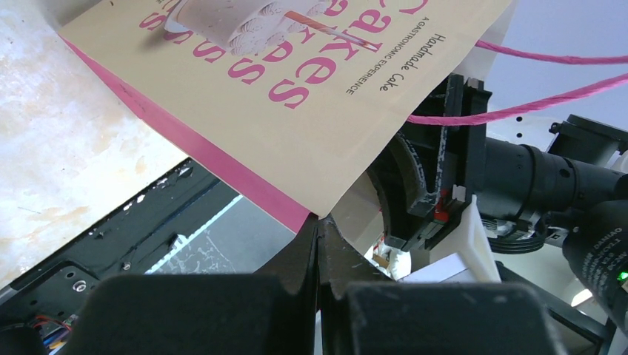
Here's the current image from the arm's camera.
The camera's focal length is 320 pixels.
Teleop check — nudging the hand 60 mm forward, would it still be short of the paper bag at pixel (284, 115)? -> No.
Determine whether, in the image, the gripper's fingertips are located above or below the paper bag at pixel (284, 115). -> Below.
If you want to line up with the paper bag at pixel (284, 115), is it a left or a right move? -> left
